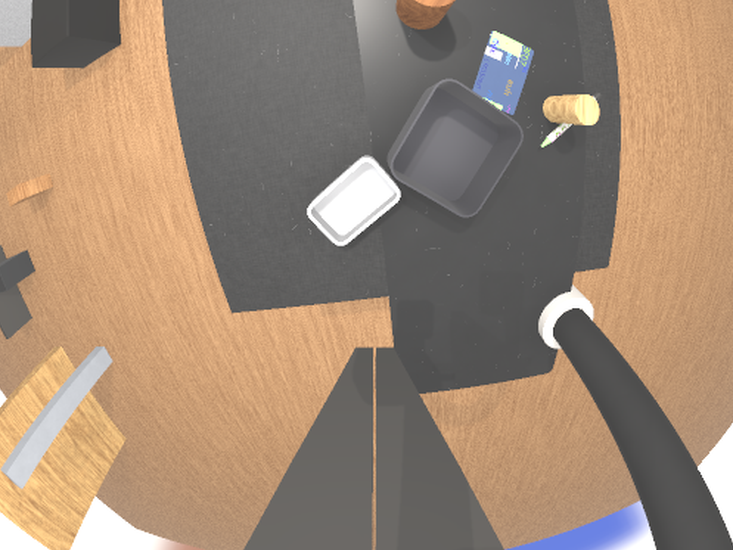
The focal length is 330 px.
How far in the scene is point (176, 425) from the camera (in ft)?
5.408

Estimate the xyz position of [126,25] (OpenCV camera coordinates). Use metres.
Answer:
(-0.897, -0.928, 0.736)

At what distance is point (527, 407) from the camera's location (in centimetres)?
151.2

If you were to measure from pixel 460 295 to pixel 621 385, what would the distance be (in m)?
0.229

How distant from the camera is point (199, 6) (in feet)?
0.830

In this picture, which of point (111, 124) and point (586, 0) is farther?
point (111, 124)

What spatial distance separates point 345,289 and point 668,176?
1502 mm

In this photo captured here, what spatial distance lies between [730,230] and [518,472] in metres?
2.092

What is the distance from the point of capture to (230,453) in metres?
1.740

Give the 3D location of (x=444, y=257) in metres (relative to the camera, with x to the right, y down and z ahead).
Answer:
(0.094, -0.021, 0.388)

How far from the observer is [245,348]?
1.342 m

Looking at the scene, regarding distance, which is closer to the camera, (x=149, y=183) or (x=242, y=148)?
(x=242, y=148)

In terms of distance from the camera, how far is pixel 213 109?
1.023 feet

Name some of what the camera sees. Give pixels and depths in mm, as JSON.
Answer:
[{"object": "pen", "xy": [562, 127], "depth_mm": 304}, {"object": "tray", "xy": [354, 201], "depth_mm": 357}, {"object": "card", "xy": [503, 71], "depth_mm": 288}, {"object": "bin", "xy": [454, 148], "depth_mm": 328}, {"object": "cylinder", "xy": [424, 9], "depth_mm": 215}]

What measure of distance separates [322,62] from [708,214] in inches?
75.65

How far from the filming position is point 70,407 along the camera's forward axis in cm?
104.5

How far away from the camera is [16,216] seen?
1045mm

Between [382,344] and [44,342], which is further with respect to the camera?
[44,342]
